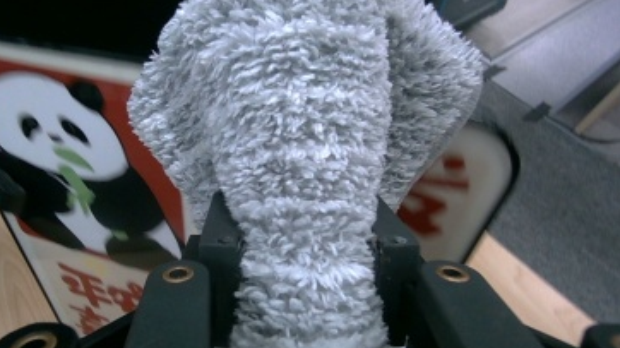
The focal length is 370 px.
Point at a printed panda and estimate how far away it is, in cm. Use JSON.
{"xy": [93, 210], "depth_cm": 24.2}
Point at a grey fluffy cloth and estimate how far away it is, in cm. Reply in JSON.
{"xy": [307, 88], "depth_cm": 7.9}
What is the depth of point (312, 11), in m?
0.079
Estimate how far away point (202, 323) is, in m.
0.060
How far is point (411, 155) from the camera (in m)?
0.106
